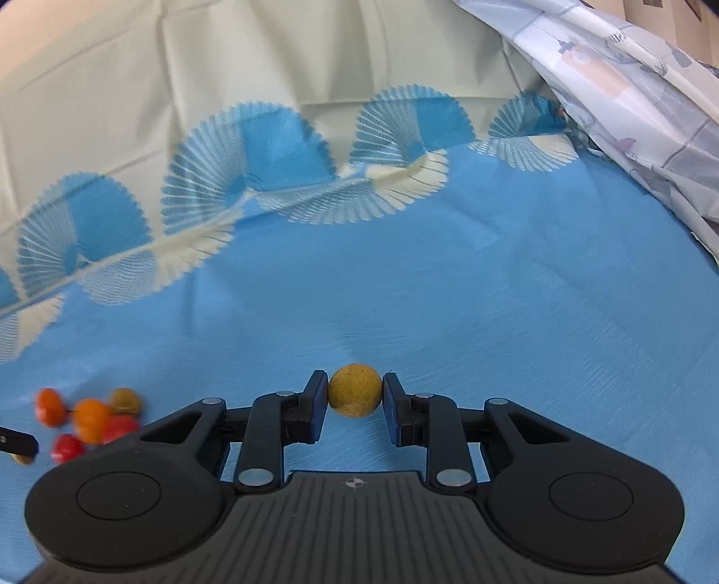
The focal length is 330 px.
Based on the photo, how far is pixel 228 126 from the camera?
388 millimetres

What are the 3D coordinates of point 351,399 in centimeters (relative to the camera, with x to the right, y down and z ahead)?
(-0.2, 3.6, 12.3)

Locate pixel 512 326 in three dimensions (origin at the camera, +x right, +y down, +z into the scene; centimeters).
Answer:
(10.6, 1.7, 21.1)

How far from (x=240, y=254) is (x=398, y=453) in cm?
27.0

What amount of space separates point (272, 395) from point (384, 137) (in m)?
0.46

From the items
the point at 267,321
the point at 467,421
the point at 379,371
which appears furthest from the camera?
the point at 267,321

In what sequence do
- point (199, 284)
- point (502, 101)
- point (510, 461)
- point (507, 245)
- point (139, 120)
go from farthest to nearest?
point (502, 101) > point (139, 120) > point (199, 284) > point (507, 245) > point (510, 461)

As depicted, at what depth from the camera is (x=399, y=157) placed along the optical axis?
46.3 cm

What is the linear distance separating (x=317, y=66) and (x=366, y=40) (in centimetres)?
10.6

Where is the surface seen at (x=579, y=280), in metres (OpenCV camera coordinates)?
(0.181, -0.017, 0.231)

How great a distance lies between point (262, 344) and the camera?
9.11 inches

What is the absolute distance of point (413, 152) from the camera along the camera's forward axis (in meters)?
0.48

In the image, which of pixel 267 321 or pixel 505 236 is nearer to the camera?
pixel 267 321

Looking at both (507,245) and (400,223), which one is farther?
(400,223)

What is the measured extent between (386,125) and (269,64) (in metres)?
0.20

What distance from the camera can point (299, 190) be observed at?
0.42 metres

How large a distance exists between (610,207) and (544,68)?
28.5 cm

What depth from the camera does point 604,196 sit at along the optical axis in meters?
0.33

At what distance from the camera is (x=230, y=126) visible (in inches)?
15.28

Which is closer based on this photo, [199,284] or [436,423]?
[436,423]

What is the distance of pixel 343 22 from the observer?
1.236 ft

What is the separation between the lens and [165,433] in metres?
0.07

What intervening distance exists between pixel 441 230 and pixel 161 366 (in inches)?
11.01
